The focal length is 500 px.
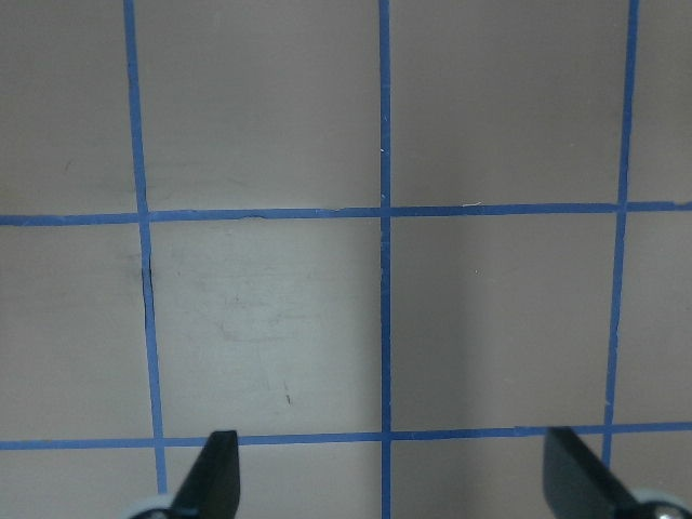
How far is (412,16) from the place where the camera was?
0.477m

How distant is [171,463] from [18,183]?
1.063ft

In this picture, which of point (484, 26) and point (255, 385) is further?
point (255, 385)

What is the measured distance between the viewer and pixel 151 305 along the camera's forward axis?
0.508 meters

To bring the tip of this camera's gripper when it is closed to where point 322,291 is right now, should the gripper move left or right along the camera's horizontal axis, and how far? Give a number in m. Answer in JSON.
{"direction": "left", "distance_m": 0.040}

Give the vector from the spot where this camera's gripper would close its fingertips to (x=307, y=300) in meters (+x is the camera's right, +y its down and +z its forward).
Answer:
(-0.056, -0.016, 0.351)

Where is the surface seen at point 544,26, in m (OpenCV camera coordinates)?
(0.187, -0.224, 0.482)

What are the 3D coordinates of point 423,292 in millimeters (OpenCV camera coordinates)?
(75, 35, 514)

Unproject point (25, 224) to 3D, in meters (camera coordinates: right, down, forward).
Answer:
(-0.322, -0.034, 0.493)

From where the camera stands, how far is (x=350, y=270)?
509mm

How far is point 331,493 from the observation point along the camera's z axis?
541mm

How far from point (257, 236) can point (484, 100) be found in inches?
10.28

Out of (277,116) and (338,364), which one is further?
(338,364)

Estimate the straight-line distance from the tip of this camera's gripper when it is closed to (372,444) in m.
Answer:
0.400

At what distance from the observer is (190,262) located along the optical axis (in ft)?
1.651

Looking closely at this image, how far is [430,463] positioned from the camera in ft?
1.771

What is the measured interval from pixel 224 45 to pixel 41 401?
1.336 feet

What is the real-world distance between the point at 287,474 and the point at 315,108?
0.382 meters

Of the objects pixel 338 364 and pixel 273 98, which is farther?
pixel 338 364

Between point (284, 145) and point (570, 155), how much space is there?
0.284 m

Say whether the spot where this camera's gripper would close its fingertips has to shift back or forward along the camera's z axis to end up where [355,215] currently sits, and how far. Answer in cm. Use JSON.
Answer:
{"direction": "forward", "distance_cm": 34.1}

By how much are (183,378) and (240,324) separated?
8.4 cm

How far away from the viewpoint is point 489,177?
1.641 feet

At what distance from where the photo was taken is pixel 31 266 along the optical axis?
1.637ft

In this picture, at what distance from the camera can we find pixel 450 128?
1.616ft
